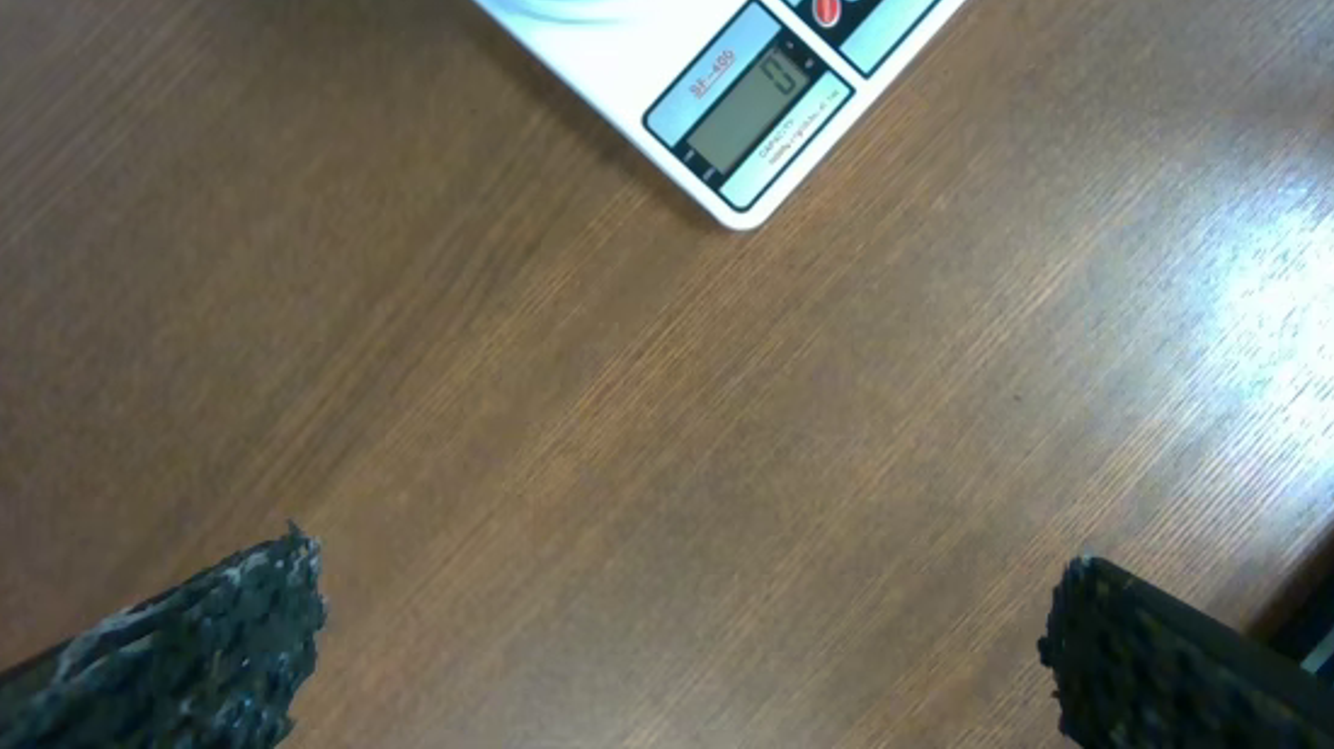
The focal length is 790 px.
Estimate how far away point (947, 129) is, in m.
0.325
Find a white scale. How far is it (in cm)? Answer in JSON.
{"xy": [736, 49], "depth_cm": 30.9}
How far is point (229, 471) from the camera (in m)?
0.328
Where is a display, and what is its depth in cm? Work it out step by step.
Position in the image: (774, 81)
Endpoints: (703, 158), (793, 62)
Apparent span = sqrt((793 - 703)^2 + (158 - 62)^2) = 132 px
True span: about 5.2 cm
Distance = focal length * true span / apparent span = 790 * 5.2 / 132 = 31.1 cm
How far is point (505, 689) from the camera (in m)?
0.319
